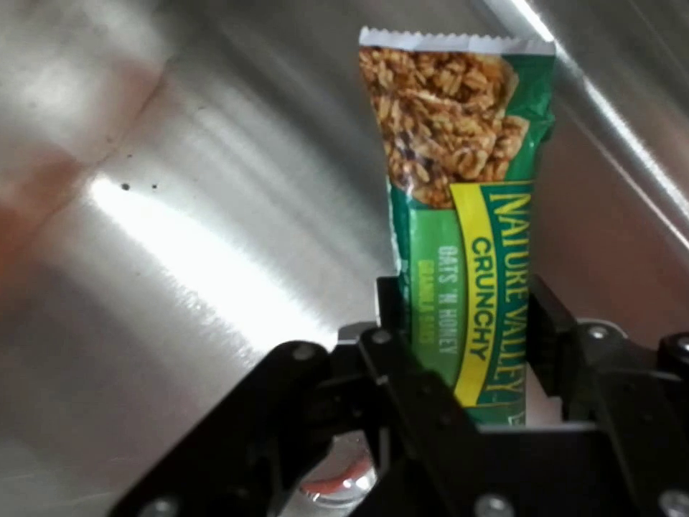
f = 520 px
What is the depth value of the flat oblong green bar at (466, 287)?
0.141 m
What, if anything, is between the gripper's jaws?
A wrapped granola bar
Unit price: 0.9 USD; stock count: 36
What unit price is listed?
The listed unit price is 0.9 USD.
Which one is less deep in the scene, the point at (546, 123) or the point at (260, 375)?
the point at (260, 375)
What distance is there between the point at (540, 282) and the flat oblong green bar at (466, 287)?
0.029 m
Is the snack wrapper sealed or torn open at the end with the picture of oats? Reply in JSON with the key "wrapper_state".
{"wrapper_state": "sealed"}
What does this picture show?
A black robotic gripper holds a green Nature Valley Crunchy Oats 'n Honey granola bar packet above a shiny, metallic-looking surface.
